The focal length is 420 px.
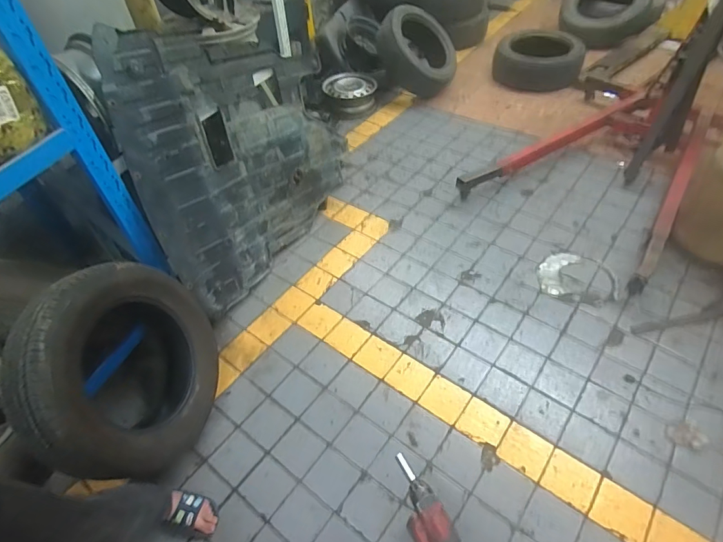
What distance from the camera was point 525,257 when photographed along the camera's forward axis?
6.621 ft

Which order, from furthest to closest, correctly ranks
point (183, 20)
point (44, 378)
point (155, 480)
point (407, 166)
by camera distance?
1. point (407, 166)
2. point (183, 20)
3. point (155, 480)
4. point (44, 378)

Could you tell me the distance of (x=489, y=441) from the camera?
1.45 metres

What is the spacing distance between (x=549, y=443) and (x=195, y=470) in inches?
48.15

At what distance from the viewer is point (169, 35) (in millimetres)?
1429

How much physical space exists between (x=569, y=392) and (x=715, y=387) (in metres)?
0.53

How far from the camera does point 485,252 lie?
2053 mm

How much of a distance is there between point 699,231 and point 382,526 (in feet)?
5.87

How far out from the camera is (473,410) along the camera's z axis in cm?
152.6

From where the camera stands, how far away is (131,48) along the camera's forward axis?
4.355 feet

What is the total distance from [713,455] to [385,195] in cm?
175.5

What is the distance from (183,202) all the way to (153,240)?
7.15 inches

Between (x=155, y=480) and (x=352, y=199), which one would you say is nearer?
(x=155, y=480)

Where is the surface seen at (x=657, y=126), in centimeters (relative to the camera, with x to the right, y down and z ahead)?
(152.0, -74.0, 225.1)

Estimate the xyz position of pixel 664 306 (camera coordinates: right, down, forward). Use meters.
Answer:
(1.266, 0.152, 1.803)

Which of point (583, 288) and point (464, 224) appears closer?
point (583, 288)

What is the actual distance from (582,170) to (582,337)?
1139 millimetres

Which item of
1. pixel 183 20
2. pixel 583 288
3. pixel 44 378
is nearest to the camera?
pixel 44 378

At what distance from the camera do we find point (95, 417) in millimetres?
1084

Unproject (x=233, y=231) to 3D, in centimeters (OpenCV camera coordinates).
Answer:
(-54.1, -16.5, 174.7)

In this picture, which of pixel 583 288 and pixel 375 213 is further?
pixel 375 213

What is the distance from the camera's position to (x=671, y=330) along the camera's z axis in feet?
5.68

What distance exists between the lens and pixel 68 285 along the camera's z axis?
1145 mm
